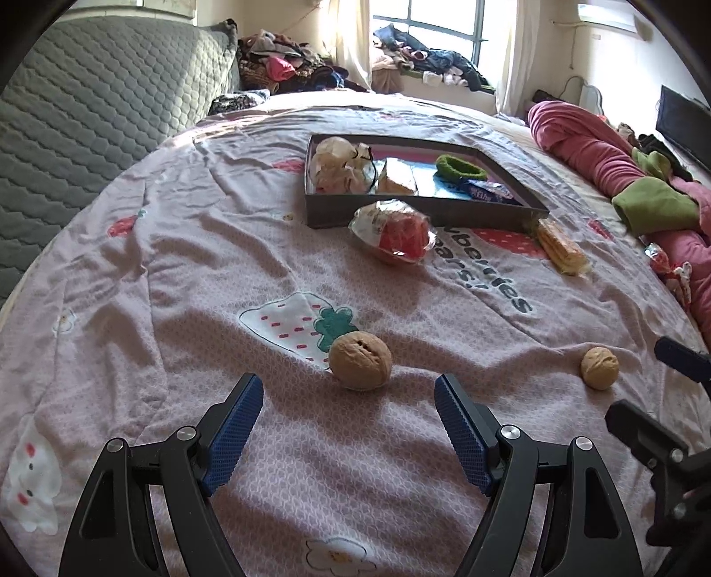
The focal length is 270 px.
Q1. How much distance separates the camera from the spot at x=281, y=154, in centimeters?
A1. Somewhere near 39.6 cm.

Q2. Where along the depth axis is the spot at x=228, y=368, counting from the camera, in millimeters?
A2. Maybe 147 mm.

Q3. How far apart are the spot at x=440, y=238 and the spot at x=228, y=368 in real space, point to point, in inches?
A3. Straight line: 9.0 in.

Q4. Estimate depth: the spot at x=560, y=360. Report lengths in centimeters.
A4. Maybe 15.0 cm.

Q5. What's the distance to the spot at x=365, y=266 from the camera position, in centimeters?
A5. The depth is 22.0 cm.

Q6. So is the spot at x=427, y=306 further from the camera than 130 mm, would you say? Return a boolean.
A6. True

